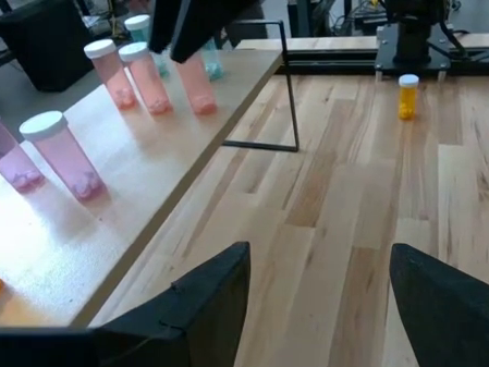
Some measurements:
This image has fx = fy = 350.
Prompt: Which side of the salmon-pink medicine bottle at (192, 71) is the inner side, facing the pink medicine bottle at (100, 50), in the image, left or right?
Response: left

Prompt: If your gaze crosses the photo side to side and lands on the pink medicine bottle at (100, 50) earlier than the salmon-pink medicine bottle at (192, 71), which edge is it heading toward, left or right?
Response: right

